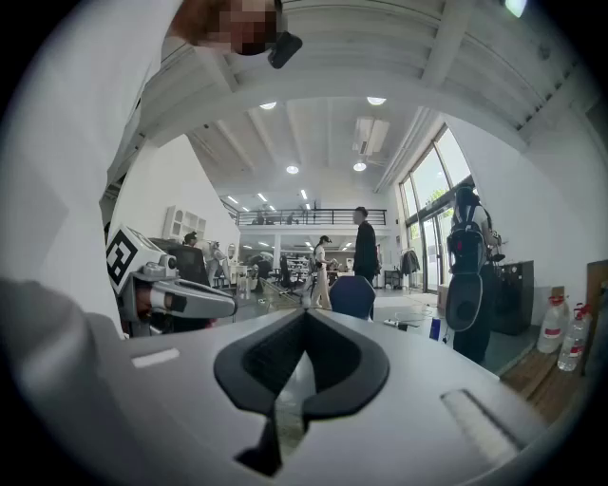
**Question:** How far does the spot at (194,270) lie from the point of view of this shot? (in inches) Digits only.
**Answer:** 33.8

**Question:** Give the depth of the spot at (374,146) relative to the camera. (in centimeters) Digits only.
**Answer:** 440.4

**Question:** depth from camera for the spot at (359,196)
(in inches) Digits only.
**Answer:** 259.7

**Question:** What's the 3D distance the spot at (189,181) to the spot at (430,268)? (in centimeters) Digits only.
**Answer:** 697.0

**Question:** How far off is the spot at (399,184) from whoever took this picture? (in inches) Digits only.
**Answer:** 211.1

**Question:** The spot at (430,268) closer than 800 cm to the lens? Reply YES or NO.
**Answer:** YES

